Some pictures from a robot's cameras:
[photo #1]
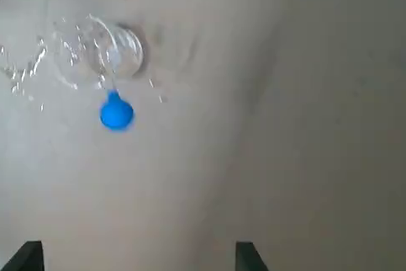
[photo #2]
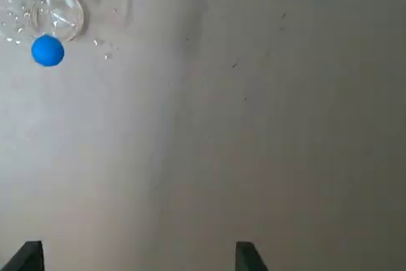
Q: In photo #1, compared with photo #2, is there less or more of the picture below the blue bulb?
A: Less.
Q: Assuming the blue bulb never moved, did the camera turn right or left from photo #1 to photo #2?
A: Right.
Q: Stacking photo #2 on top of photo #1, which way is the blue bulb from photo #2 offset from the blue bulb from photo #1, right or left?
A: Left.
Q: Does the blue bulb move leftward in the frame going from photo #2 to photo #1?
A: No.
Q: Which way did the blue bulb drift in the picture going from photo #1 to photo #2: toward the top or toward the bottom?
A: Toward the top.
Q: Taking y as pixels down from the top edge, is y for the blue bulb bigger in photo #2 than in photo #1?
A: No.
